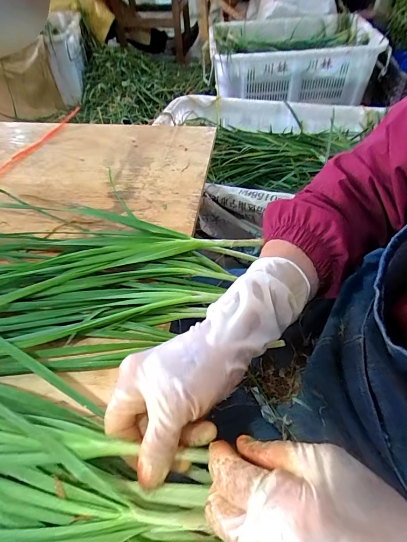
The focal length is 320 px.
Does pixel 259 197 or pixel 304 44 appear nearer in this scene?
pixel 259 197

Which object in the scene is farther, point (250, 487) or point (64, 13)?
point (64, 13)

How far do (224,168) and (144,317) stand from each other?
0.667 m

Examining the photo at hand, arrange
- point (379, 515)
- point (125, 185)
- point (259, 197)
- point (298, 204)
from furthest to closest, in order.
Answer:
point (259, 197)
point (125, 185)
point (298, 204)
point (379, 515)

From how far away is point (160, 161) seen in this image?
510mm

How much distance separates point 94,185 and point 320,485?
45.7 cm

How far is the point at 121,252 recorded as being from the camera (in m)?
0.357

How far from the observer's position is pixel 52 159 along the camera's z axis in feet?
1.708

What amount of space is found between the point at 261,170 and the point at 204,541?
0.792m

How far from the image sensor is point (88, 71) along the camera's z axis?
1.521 m

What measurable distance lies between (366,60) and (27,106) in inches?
57.41

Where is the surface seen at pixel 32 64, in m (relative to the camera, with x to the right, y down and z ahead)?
(-0.722, -0.869, 1.363)

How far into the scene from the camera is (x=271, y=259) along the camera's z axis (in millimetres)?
260

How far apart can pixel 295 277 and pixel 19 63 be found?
1619 mm

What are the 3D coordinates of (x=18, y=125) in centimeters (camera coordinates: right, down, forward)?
(-33.9, -26.7, 59.3)

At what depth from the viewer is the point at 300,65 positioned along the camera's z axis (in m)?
1.165

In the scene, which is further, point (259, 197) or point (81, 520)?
point (259, 197)

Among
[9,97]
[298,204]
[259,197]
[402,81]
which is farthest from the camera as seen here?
[9,97]

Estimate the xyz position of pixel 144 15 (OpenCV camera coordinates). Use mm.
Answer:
(-311, -1337, 1691)

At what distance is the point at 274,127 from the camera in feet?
3.145

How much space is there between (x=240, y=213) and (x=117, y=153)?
0.278 meters

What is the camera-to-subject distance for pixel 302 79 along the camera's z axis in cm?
119.2

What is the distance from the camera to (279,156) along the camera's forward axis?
0.847 metres
